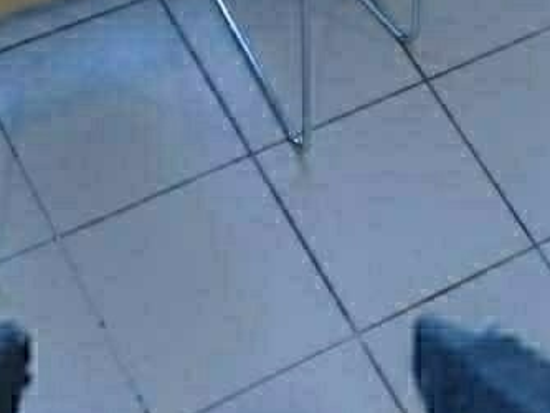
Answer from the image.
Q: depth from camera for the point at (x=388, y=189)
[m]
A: About 1.49 m.
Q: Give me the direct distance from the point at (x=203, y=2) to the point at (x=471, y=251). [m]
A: ~0.51 m
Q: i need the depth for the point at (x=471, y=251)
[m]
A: That's 1.47 m.
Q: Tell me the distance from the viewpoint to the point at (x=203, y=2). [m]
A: 1.57 m from the camera.
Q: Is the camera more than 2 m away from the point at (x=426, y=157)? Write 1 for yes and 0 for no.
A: 0
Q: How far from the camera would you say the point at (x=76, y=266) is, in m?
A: About 1.38 m from the camera.
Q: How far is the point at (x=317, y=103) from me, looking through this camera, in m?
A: 1.54 m or so.
